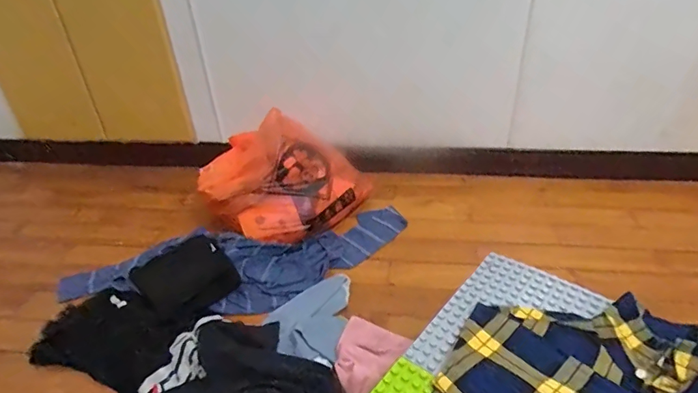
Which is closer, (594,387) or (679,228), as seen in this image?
(594,387)

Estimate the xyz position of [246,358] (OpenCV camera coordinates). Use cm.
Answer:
(-19.5, 30.8, 87.1)

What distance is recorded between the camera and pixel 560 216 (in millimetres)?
1300

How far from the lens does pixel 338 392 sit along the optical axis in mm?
847

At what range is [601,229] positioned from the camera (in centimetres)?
124.5

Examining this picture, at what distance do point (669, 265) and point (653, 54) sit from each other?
2.211 feet

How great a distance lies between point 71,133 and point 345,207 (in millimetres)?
911

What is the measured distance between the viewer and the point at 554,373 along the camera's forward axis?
0.539 metres

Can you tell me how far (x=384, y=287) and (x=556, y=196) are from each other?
620 millimetres

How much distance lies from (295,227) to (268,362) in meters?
0.365

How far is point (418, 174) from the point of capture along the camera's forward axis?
1.400 metres

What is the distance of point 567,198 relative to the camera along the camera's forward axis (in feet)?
4.394

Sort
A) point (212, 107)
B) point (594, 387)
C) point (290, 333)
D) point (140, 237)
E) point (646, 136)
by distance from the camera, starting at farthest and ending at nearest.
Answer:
1. point (212, 107)
2. point (646, 136)
3. point (140, 237)
4. point (290, 333)
5. point (594, 387)

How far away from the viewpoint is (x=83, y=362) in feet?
3.436

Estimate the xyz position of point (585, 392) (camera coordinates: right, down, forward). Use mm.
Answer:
(265, 220, 512)

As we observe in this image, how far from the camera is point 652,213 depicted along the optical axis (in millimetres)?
1247

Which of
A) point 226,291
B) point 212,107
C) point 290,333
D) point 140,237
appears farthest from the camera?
point 212,107

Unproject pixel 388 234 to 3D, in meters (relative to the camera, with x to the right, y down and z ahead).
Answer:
(0.114, 0.110, 1.317)

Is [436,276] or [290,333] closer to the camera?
[290,333]

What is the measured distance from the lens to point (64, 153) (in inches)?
57.86

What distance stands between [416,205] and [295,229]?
38.7 cm

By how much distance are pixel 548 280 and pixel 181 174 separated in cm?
120.6

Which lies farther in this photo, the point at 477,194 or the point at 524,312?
the point at 477,194
